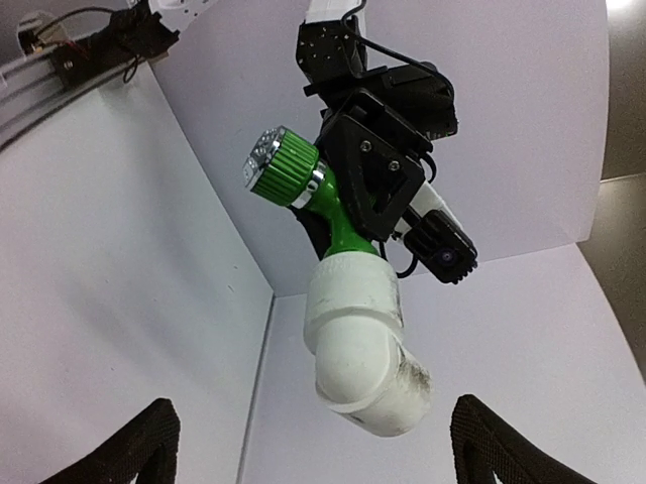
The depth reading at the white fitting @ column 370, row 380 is 97 mm.
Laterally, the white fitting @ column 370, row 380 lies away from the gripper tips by 14 mm to the right.
